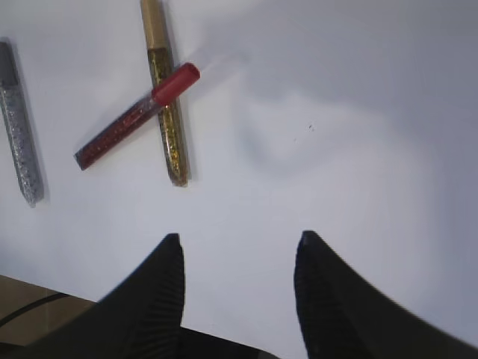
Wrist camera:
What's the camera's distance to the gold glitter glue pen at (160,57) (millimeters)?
~246mm
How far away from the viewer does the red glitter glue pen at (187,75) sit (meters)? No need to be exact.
~0.22m
